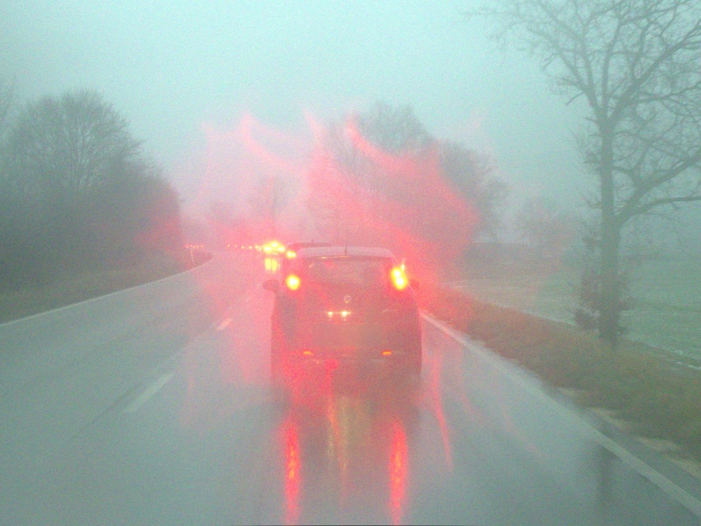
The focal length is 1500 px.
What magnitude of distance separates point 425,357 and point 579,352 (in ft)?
15.2

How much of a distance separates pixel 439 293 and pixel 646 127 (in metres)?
16.9

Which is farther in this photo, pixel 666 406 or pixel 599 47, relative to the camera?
pixel 599 47

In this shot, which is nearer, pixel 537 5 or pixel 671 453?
pixel 671 453

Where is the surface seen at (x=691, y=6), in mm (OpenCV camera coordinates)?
(6966, -5208, 30690)

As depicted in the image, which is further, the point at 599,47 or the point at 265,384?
the point at 599,47

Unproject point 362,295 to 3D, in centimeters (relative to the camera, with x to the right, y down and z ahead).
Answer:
(13, 33, 1552)

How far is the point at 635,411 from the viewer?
13512mm

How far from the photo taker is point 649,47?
2939 centimetres

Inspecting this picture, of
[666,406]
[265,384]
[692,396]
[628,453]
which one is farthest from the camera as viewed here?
[265,384]

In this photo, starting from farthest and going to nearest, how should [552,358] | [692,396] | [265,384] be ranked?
[552,358] > [265,384] > [692,396]

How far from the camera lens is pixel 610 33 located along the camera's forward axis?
30.3m

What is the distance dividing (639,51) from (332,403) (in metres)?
16.1

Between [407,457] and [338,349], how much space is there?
52.6 inches

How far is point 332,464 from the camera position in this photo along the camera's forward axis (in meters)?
15.4

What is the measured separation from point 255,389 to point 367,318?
4.49ft

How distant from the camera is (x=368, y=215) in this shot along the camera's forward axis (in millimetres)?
15563

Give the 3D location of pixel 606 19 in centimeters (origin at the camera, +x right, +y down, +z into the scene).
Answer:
(522, -493, 3054)

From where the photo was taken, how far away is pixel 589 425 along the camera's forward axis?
12.5 metres

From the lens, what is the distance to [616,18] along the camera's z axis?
3058cm

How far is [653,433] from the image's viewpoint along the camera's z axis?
1155cm

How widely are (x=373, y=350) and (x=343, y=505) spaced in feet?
5.23

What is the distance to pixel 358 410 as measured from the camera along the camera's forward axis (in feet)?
50.8
